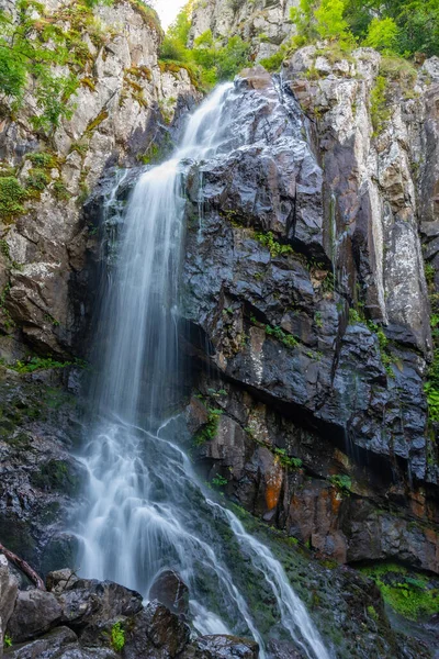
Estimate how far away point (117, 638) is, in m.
4.336
